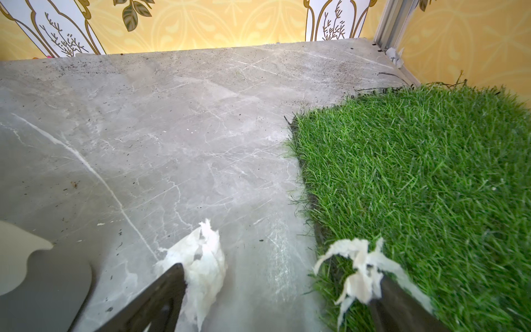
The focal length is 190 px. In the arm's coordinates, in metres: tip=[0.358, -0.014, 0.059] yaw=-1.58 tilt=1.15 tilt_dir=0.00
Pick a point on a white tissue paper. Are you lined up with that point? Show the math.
White tissue paper: pixel (362, 288)
Where the gripper would land if it went straight down: (273, 290)
Gap right in the picture ≈ 0.043 m
Gap up in the picture ≈ -0.007 m
Picture right, in the arm's axes = (cos(yaw), sin(yaw)) = (cos(-1.58), sin(-1.58)) = (-0.009, -1.000)
Picture up, in the arm's axes = (-sin(yaw), cos(yaw)) = (1.000, -0.009)
Move = gap right × picture right + gap up × picture up = 0.043 × (-0.009, -1.000) + (-0.007) × (1.000, -0.009) = (-0.007, -0.043) m
Target = tip + move = (0.358, -0.014) + (-0.007, -0.043) = (0.351, -0.057) m
Length of the move = √((-0.007)² + (-0.043)²) = 0.044 m
Lined up (within 0.02 m)? 0.044 ≥ 0.02, so no
